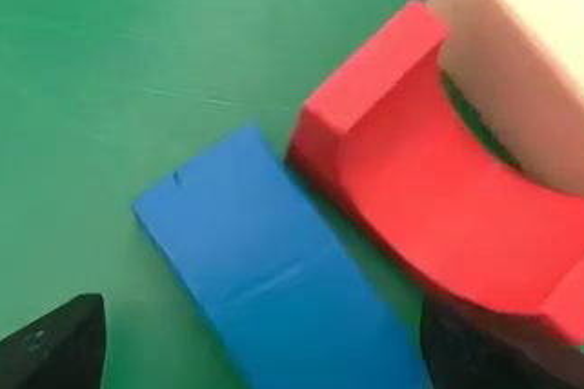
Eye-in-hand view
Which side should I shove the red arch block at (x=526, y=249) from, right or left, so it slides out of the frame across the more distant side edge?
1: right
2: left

1

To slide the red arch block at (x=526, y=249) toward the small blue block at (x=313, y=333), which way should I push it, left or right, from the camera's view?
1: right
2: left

2

